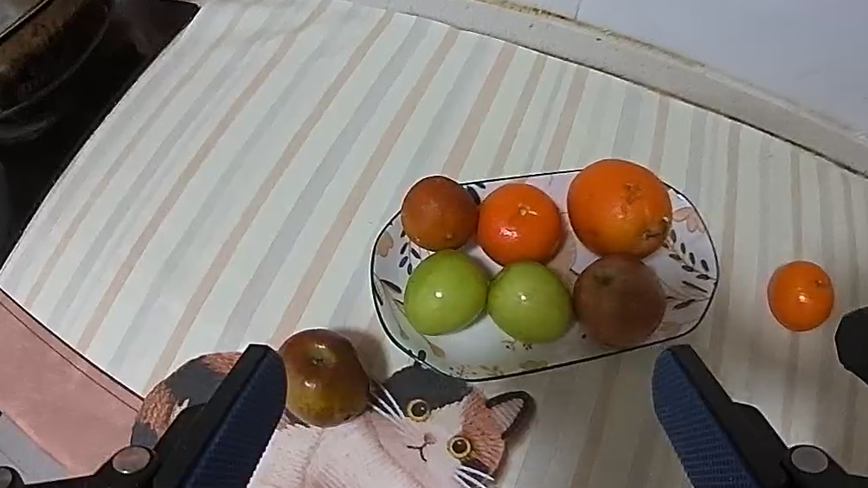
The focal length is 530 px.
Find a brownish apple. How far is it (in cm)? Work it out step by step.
Pixel: (619, 293)
Opposite edges: (588, 333), (652, 269)
Apparent size = √((652 − 588)² + (333 − 269)²) = 91 px
Physical size ≈ 6.2 cm
Depth = focal length × physical size ÷ apparent size = 530 × 6.2 ÷ 91 = 36.1 cm
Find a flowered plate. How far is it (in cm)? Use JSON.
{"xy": [479, 351], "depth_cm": 36.9}
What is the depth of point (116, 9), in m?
0.56
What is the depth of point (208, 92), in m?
0.50
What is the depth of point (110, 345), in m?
0.35
